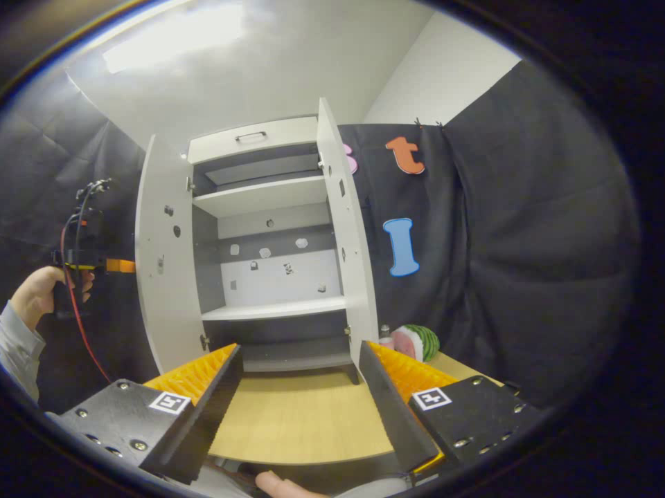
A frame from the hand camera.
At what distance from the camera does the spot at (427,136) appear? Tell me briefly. It's roughly 45.1 inches from the lens.
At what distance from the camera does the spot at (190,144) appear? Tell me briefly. It's roughly 25.7 inches from the lens.
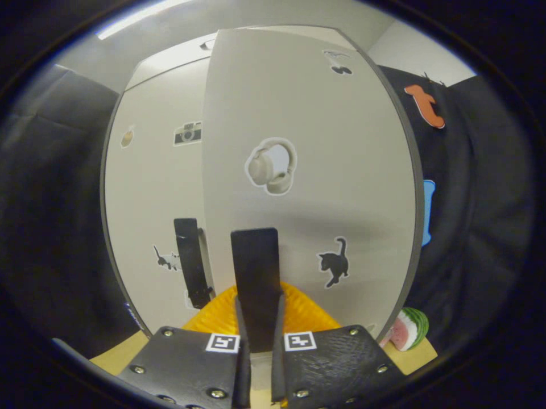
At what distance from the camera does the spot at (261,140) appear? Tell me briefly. It's roughly 7.8 inches from the lens.
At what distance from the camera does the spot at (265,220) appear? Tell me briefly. It's roughly 7.8 inches from the lens.
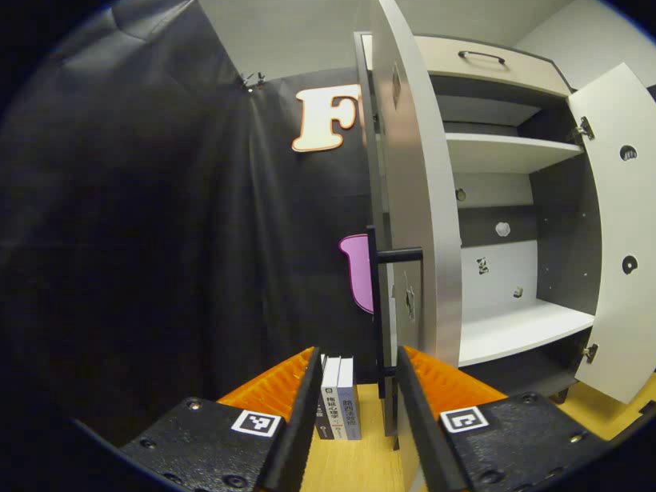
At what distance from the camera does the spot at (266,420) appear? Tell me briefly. It's roughly 2.7 inches from the lens.
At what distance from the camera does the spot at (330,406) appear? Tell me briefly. It's roughly 17.9 inches from the lens.
